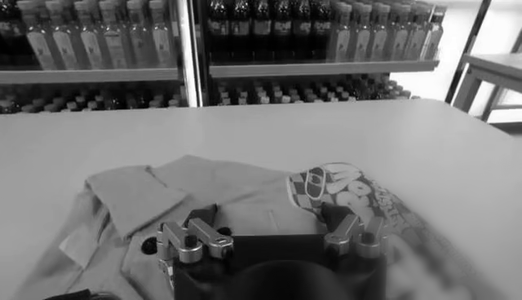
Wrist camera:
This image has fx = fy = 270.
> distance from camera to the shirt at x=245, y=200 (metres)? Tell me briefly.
0.261 meters or so.
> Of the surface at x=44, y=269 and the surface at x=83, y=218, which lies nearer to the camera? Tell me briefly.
Closer: the surface at x=44, y=269
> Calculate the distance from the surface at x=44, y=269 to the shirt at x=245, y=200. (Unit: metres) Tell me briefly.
roughly 0.162 meters
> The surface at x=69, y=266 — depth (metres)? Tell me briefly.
Somewhere near 0.201 meters.
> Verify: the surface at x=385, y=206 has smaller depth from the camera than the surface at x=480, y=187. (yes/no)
Yes
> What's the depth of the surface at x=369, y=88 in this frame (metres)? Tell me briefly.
About 1.161 meters from the camera.
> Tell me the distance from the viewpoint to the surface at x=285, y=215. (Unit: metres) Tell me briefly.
I'd say 0.241 meters.
